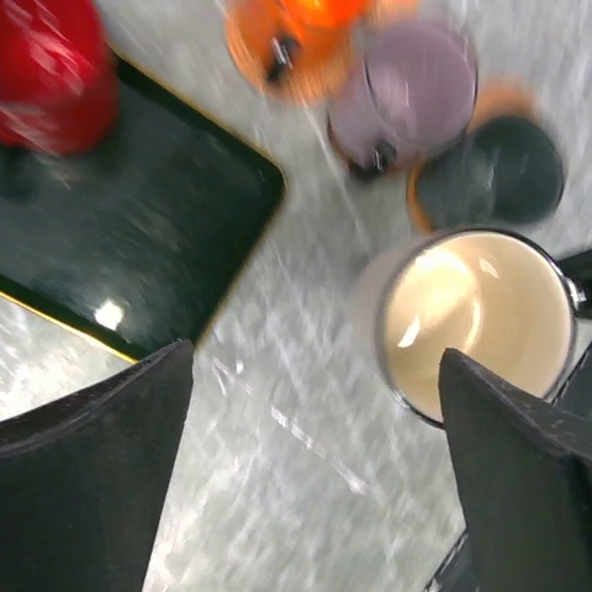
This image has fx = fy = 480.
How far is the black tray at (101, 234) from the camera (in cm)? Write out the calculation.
Physical span ≈ 18.5 cm
Opposite edges: (27, 308), (161, 86)
Apparent span = √((161 - 27)² + (308 - 86)²) = 259 px
Depth = focal length · physical span / apparent span = 480 · 18.5 / 259 = 34.3 cm
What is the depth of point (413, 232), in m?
0.429
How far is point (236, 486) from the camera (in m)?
0.373
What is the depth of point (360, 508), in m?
0.405
